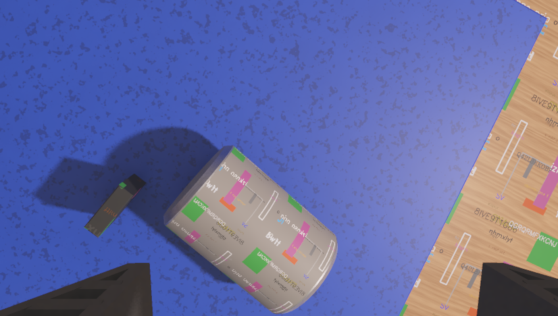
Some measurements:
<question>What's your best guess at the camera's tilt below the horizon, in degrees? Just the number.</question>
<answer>81</answer>
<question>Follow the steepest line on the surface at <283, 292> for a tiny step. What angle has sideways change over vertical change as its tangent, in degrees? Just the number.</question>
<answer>68</answer>
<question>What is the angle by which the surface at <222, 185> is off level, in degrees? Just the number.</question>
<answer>24</answer>
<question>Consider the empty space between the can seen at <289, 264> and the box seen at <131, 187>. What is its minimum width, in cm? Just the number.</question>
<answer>2.5</answer>
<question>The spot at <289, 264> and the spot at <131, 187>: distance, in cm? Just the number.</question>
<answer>12.2</answer>
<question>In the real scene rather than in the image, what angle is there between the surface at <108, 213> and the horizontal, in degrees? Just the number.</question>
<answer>0</answer>
